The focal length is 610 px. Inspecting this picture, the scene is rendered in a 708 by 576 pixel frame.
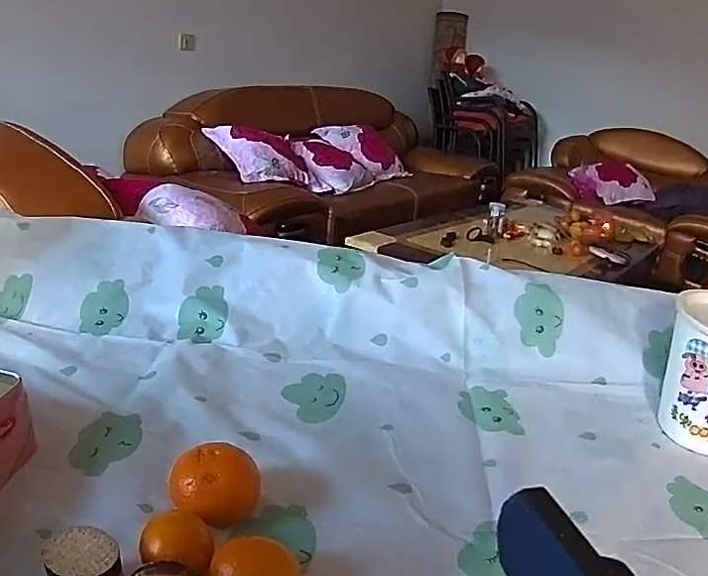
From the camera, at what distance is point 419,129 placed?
179.51 inches

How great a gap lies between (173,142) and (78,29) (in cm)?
71.3

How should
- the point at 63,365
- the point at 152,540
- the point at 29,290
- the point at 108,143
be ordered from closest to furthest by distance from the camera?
the point at 152,540
the point at 63,365
the point at 29,290
the point at 108,143

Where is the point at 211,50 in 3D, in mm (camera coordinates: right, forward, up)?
(-721, 3026, 1284)

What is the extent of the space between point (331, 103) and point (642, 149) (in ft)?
6.735

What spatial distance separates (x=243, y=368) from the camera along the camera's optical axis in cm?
45.3

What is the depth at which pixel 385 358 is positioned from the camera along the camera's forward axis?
48.9cm

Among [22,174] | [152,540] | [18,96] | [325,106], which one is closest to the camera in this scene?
[152,540]

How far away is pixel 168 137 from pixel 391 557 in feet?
8.659

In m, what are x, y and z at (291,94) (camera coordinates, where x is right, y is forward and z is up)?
(-0.326, 3.273, 1.080)

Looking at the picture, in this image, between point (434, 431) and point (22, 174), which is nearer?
point (434, 431)

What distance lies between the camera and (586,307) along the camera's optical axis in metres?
0.502

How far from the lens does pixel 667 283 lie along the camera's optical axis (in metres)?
2.927

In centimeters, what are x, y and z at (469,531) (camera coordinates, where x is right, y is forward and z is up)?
(6.5, 30.2, -12.7)

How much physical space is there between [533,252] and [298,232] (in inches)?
37.93

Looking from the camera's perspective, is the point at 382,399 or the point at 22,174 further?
the point at 22,174

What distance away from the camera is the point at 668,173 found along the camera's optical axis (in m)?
3.518

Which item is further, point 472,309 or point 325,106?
point 325,106

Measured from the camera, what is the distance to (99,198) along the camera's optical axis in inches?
52.21

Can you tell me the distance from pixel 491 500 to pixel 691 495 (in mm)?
149

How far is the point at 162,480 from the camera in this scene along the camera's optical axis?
1.028ft

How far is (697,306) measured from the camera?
1.329 ft

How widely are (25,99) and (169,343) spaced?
7.882ft
